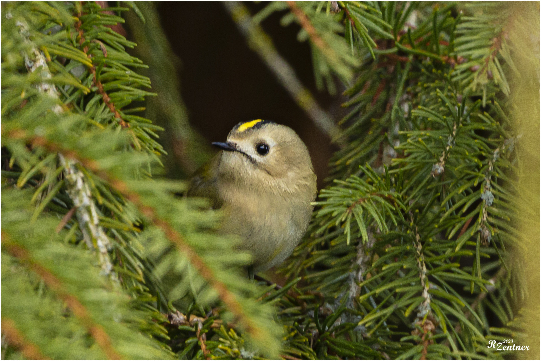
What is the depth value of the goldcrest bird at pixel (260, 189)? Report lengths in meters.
0.287 m

